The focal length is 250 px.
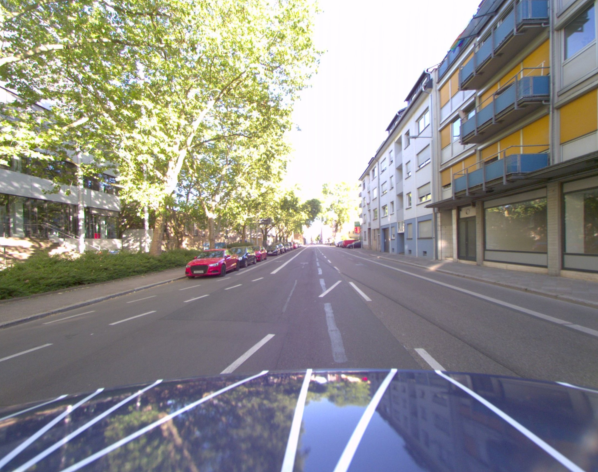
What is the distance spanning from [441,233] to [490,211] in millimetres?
4273

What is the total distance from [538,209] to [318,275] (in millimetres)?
11708

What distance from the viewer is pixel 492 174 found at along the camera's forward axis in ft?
32.0

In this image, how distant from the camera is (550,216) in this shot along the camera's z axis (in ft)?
28.6

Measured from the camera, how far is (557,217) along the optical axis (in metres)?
8.48

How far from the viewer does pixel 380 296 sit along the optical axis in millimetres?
7460

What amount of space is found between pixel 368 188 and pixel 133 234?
3633cm

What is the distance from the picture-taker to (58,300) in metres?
8.36

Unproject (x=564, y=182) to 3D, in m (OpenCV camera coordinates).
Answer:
(9.17, -1.84, 8.26)

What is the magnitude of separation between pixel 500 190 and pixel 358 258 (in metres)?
14.3

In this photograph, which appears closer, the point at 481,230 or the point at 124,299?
the point at 124,299

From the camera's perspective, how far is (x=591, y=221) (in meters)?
12.0

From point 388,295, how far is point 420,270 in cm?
806

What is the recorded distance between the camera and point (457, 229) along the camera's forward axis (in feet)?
48.1

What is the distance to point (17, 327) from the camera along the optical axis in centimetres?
586

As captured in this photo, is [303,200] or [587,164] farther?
[303,200]

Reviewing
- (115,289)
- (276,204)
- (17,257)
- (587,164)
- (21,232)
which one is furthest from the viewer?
(276,204)

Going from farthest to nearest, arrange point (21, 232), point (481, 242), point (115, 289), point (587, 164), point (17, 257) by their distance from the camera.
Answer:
point (21, 232), point (17, 257), point (481, 242), point (115, 289), point (587, 164)

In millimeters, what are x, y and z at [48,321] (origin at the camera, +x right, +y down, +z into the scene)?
(-6215, 2141, 6462)

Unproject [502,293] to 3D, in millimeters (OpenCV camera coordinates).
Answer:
(6530, 1823, 7608)

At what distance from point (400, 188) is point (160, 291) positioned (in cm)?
2244

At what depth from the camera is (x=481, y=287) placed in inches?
336

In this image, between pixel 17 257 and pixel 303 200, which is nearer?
pixel 17 257
